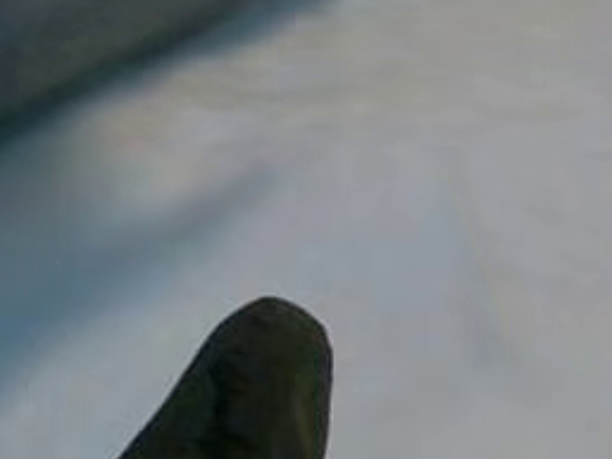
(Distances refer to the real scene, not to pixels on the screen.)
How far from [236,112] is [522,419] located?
223mm

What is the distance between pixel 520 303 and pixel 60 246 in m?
0.188

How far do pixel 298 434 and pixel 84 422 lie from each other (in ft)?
0.865

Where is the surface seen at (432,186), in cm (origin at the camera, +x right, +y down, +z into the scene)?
(5.1, -1.7, 39.4)

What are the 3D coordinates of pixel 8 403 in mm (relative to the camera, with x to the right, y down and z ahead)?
(-103, 61, 352)

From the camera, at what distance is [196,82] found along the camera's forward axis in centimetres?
48.7

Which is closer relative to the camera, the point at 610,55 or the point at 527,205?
the point at 527,205

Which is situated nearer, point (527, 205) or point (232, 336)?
point (232, 336)

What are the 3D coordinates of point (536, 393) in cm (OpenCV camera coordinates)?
(7.4, 5.3, 30.2)

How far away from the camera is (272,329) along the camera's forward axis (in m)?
0.097

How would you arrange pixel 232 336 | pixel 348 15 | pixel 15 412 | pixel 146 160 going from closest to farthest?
1. pixel 232 336
2. pixel 15 412
3. pixel 146 160
4. pixel 348 15

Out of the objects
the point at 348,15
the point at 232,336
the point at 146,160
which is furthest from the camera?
the point at 348,15

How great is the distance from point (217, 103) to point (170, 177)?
5.8 centimetres

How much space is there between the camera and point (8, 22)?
1.377ft

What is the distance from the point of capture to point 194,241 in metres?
0.393

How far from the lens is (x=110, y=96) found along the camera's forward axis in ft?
1.585

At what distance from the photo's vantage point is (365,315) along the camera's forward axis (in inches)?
13.59

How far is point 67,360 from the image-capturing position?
1.179ft

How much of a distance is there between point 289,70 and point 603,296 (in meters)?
0.218

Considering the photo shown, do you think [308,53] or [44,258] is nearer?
[44,258]

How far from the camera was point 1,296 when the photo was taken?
0.391 m

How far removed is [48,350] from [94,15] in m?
0.163

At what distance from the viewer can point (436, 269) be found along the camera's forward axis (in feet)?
1.169
